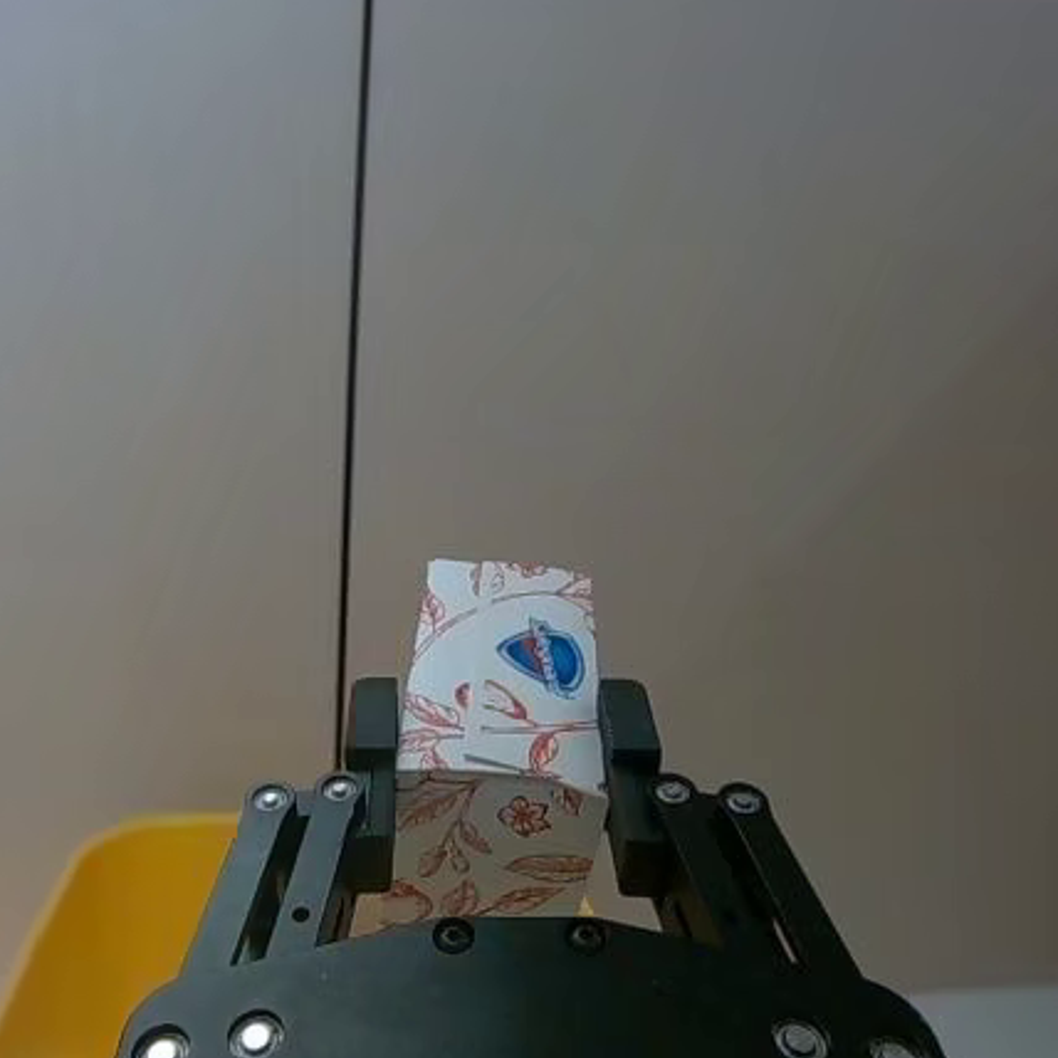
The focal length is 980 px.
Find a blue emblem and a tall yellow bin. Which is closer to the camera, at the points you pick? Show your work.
Blue emblem: pixel (547, 656), depth ~ 17.7 cm
Tall yellow bin: pixel (119, 923), depth ~ 41.4 cm
Depths: 17.7 < 41.4
Closer: blue emblem
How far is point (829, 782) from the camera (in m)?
0.486
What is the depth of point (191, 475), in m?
0.416
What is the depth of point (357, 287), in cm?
41.3
